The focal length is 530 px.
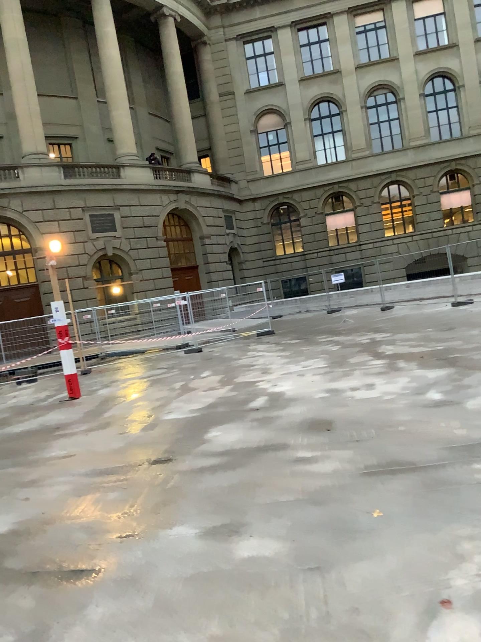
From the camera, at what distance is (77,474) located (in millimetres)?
4996

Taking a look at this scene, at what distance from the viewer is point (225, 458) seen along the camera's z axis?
480 centimetres

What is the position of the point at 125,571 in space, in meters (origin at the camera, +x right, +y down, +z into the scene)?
(-0.64, 1.44, 2.98)

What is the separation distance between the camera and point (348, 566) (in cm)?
264

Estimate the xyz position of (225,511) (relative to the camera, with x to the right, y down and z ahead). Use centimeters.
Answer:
(-9, 133, 358)

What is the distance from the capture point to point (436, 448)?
421cm

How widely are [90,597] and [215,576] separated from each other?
0.66 meters

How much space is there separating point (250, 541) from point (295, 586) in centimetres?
57

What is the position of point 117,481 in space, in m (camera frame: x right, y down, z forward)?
(-1.06, 1.46, 4.63)

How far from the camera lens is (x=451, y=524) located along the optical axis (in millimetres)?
2943

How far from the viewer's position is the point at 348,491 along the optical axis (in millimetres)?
3605

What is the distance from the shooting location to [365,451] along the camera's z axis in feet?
14.5

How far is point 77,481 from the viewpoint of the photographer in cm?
478

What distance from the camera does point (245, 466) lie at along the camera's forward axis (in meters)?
4.49
